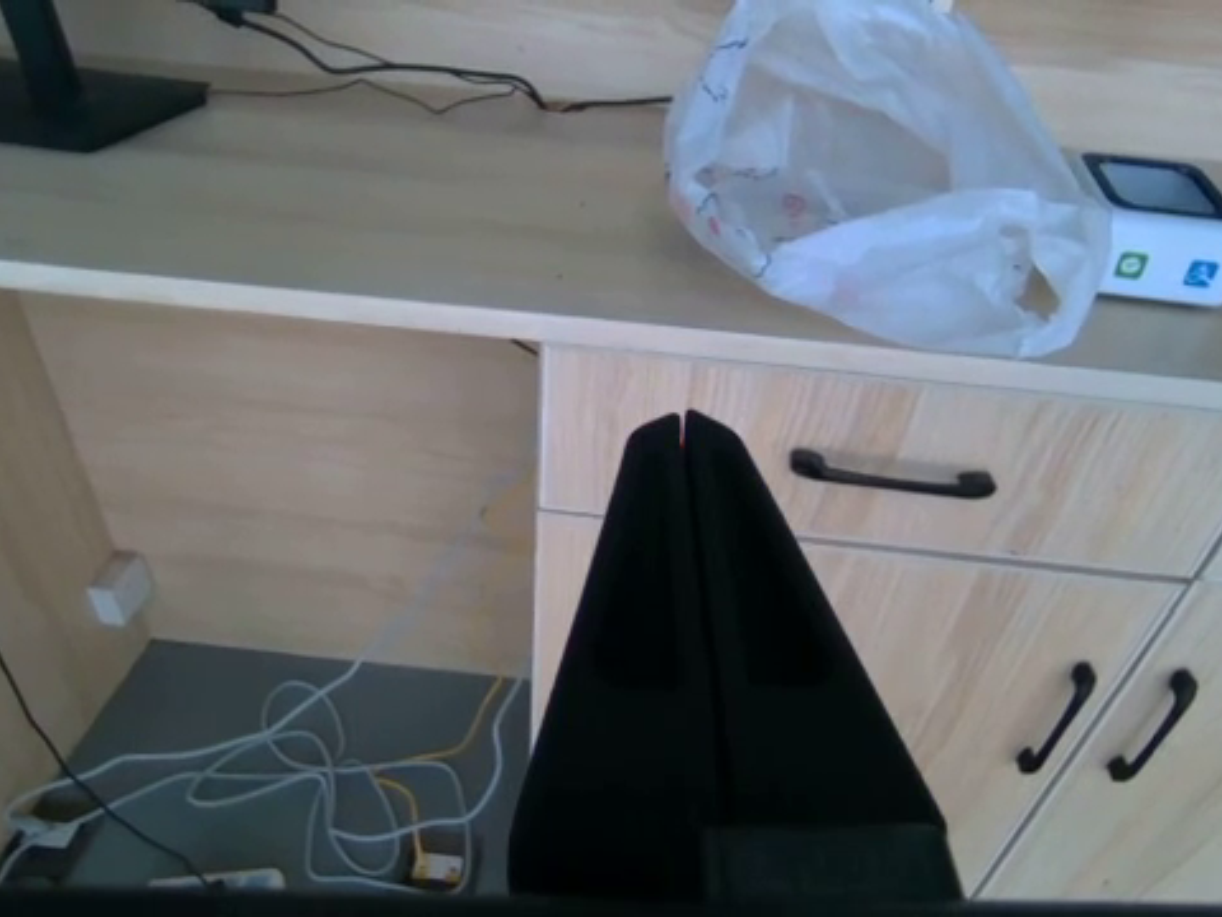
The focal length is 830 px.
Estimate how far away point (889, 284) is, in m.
0.468
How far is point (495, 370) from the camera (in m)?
1.112
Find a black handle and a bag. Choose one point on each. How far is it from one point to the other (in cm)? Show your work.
Black handle: pixel (1085, 678), depth ~ 65.1 cm
Bag: pixel (874, 187), depth ~ 66.0 cm
Gap in the image plane ~ 42.4 cm
Depth gap = 66.0 - 65.1 = 0.9 cm
Total distance = sqrt(gap in the image plane**2 + depth gap**2) = sqrt(42.4**2 + 0.9**2) = 42.4 cm
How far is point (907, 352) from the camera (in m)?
0.494
